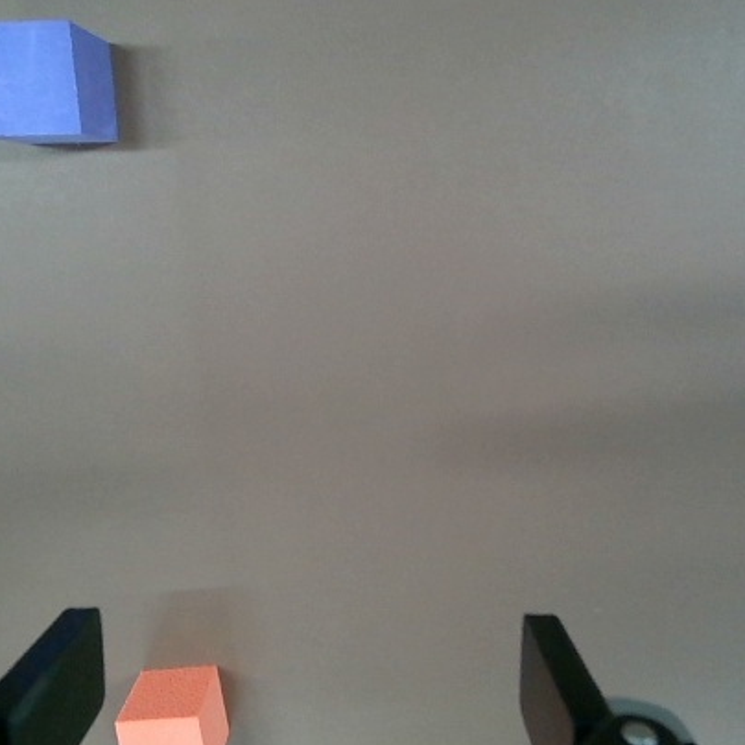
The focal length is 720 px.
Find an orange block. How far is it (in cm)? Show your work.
Location: (170, 723)
Edge pixels: (116, 735), (227, 727)
Size in pixels = sqrt((227 - 116)^2 + (735 - 727)^2) = 111 px
True size: about 8.3 cm
Distance = focal length * true size / size in pixels = 720 * 8.3 / 111 = 53.8 cm
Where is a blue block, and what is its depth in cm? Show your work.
Location: (39, 74)
Edge pixels: (39, 21), (42, 143)
Size in pixels = sqrt((42 - 39)^2 + (143 - 21)^2) = 122 px
True size: about 6.4 cm
Distance = focal length * true size / size in pixels = 720 * 6.4 / 122 = 37.8 cm
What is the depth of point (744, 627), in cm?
54.1
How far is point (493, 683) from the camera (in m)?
0.553
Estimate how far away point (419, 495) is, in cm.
51.7
